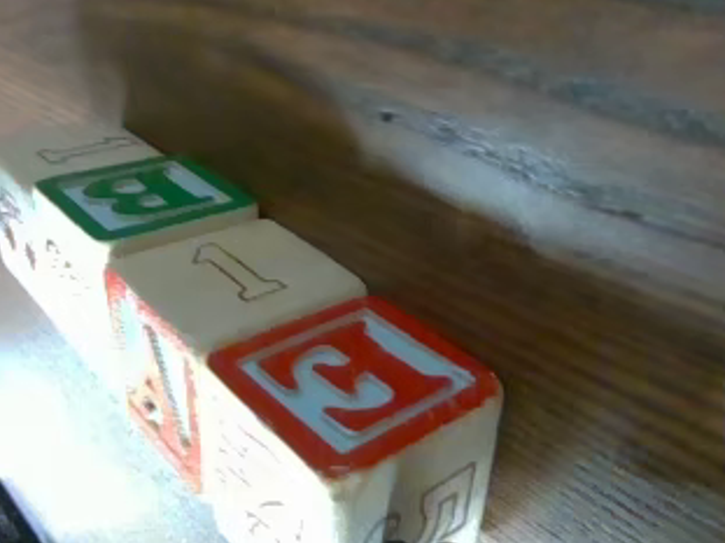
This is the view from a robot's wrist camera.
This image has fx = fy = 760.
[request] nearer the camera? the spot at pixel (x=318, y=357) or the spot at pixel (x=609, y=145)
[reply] spot at pixel (x=609, y=145)
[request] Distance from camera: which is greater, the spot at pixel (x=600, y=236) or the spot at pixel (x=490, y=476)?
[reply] spot at pixel (x=490, y=476)
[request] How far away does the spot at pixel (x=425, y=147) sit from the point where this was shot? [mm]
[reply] 101
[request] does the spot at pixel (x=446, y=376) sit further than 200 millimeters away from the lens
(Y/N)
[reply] N
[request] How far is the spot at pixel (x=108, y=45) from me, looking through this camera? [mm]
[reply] 173
